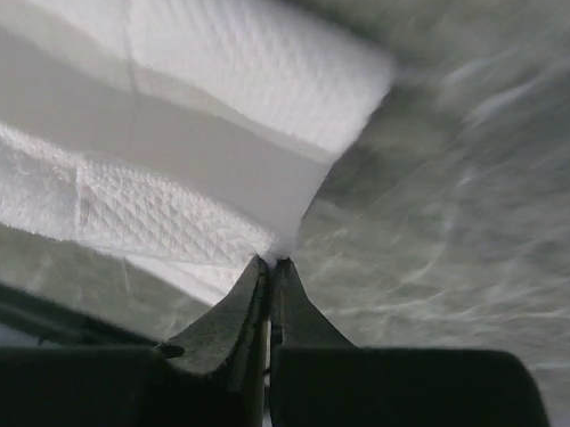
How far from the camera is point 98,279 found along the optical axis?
32.9 cm

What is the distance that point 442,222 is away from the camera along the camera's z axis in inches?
7.45

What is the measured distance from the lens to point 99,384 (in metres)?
0.032

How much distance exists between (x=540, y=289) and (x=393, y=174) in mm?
96

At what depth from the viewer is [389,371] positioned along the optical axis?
33mm

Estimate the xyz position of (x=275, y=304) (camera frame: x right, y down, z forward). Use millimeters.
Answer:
(-2, 21, 104)

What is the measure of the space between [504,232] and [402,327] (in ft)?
0.336

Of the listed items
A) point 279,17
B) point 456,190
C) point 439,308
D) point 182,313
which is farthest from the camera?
point 182,313

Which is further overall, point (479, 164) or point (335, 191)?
point (335, 191)

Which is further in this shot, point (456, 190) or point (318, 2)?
point (456, 190)

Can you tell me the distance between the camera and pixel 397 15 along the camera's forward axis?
0.424 feet

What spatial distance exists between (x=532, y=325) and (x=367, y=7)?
7.32 inches

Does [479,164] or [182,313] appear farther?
[182,313]

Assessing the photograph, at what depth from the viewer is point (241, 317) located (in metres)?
0.094

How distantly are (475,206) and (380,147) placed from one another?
4.7cm

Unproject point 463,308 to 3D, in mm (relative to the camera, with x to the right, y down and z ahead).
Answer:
(94, 50, 233)

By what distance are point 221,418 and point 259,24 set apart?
10.0 centimetres

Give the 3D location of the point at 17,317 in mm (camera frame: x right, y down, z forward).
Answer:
(-262, 102, 439)

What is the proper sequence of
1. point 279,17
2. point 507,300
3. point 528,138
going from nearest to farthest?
point 279,17
point 528,138
point 507,300

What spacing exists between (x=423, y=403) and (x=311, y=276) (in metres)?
0.218

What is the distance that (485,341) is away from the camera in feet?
0.830

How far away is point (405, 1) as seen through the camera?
4.95 inches

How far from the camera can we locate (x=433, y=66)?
13.8 centimetres
